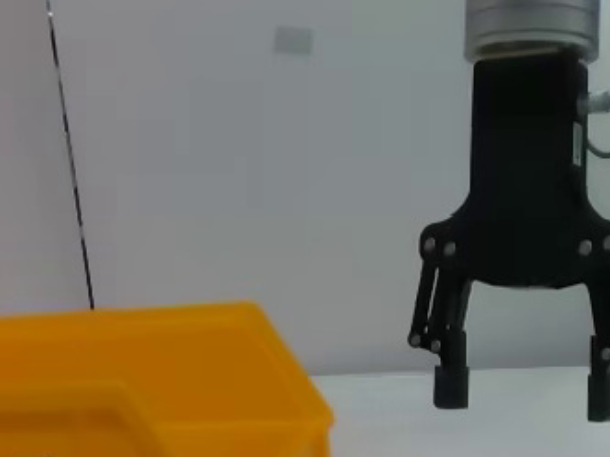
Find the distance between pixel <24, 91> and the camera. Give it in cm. approx. 84.3cm
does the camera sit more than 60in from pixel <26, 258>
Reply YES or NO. NO
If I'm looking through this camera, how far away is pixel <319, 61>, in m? approx. 0.831m
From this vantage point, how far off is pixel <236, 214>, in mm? approx. 866mm
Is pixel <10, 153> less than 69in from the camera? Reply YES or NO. YES
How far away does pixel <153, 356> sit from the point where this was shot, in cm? approx. 56.3cm
